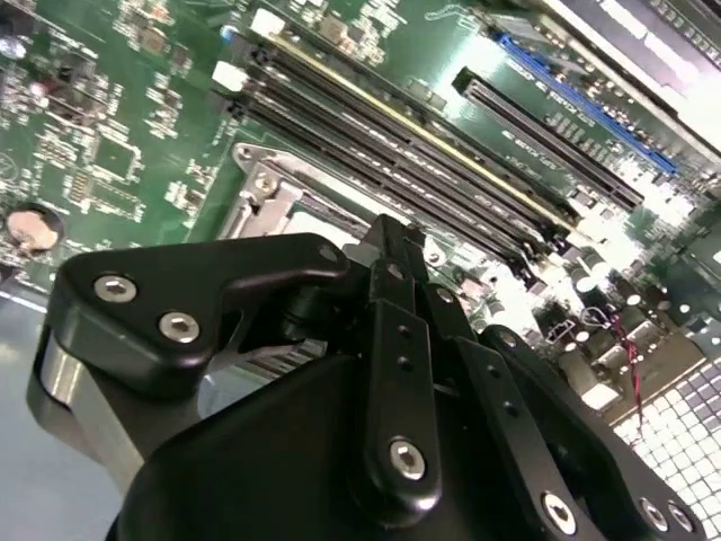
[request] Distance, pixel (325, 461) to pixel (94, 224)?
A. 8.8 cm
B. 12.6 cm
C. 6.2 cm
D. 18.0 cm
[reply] D
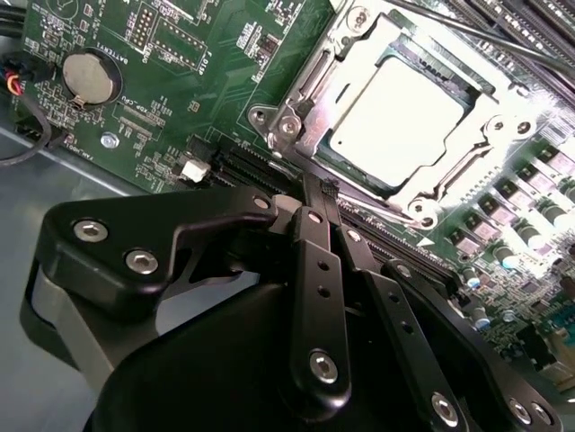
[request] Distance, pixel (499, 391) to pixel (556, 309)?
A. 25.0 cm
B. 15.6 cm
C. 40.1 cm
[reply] B
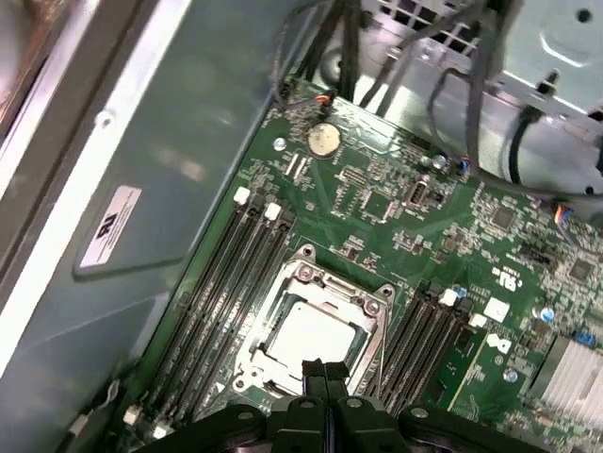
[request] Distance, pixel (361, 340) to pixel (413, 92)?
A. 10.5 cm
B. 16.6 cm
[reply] B
